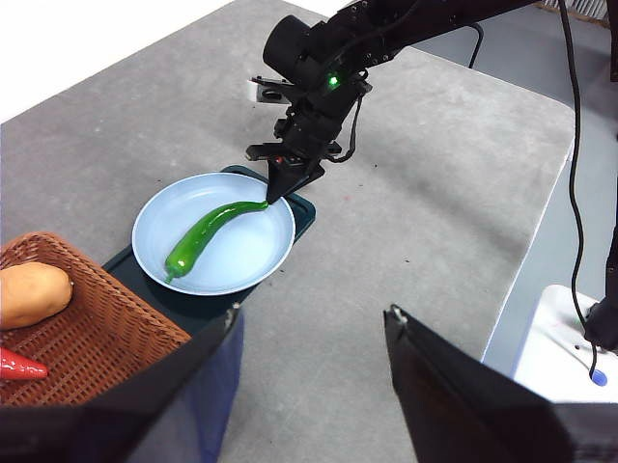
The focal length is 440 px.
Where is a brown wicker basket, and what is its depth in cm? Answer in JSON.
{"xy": [108, 335], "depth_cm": 47.1}
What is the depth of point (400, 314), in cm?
12.3
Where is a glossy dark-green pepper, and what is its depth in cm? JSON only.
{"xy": [185, 253], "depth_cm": 53.0}
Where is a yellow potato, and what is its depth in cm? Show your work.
Pixel: (37, 288)
Opposite edges: (36, 262), (36, 322)
Apparent size = 322 - 262 = 60 px
True size ≈ 6.2 cm
Distance from the camera = focal length × true size / apparent size = 440 × 6.2 / 60 = 45.5 cm
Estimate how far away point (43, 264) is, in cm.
46.8
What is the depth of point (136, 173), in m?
0.646
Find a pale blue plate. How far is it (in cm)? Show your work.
Pixel: (252, 245)
Opposite edges: (132, 233), (294, 233)
Apparent size = 294 - 132 = 162 px
True size ≈ 20.1 cm
Distance from the camera = focal length × true size / apparent size = 440 × 20.1 / 162 = 54.6 cm
